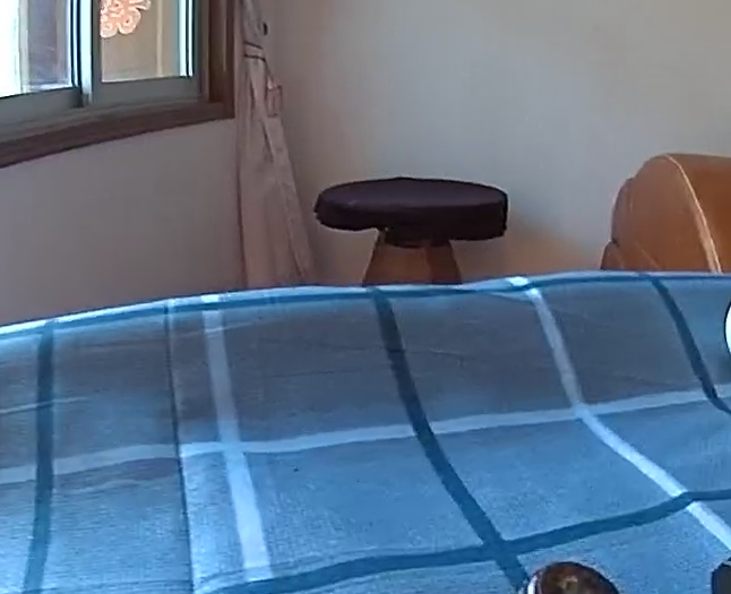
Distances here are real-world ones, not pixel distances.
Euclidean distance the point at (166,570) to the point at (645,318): 350 millimeters.
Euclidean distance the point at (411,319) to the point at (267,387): 100 millimeters.
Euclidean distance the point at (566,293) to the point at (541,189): 2093 millimeters.
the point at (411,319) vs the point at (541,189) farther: The point at (541,189).
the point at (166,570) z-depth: 275 millimeters.
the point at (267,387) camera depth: 388 millimeters.
